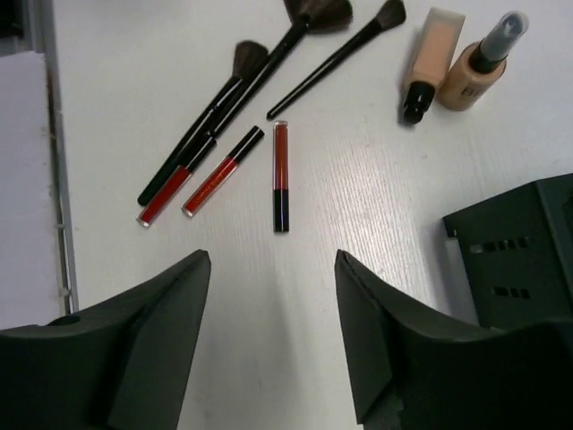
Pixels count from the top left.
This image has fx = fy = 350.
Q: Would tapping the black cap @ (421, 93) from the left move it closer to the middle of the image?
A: no
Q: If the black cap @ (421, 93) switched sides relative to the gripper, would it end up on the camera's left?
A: yes
